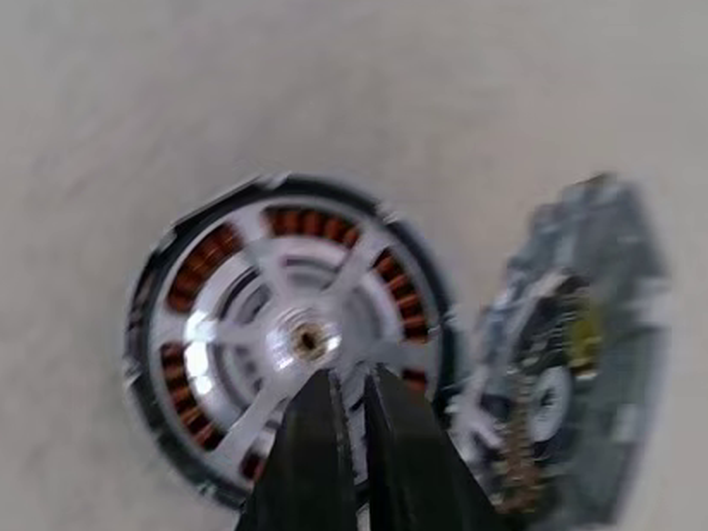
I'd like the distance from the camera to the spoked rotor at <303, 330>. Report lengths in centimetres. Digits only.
13.2
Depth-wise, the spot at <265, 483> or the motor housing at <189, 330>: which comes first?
spot at <265, 483>
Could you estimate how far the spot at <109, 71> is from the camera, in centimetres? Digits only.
19.6
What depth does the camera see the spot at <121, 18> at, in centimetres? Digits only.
20.2
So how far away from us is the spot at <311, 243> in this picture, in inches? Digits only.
5.3
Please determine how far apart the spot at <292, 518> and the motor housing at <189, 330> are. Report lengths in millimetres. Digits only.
69
